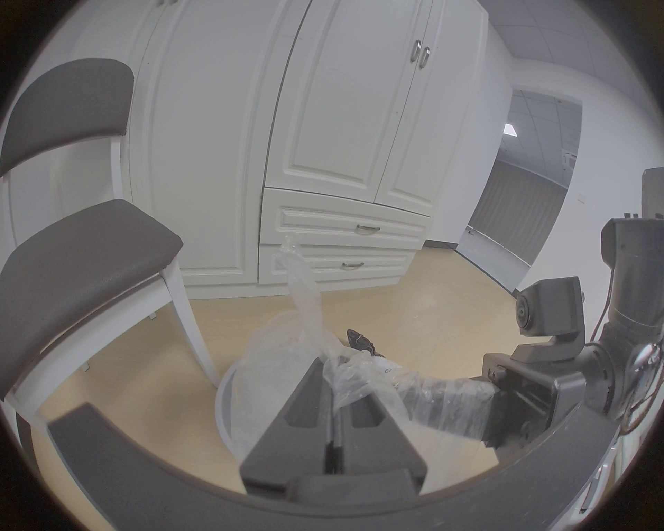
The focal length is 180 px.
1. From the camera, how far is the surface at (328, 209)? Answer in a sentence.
Looking through the camera, the surface at (328, 209) is about 58.5 centimeters away.
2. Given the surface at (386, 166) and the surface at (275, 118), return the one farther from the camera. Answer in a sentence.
For the surface at (386, 166) versus the surface at (275, 118), the deeper object is the surface at (386, 166).
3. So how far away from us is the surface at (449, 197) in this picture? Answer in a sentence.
From the lens, the surface at (449, 197) is about 157.6 centimeters away.
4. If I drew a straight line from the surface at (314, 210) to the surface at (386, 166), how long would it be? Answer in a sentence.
distance from the surface at (314, 210) to the surface at (386, 166) is roughly 30.8 centimeters
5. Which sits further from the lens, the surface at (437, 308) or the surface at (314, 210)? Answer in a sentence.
Ranking the surface at (314, 210) and the surface at (437, 308) by depth, the farther comes out as the surface at (437, 308).
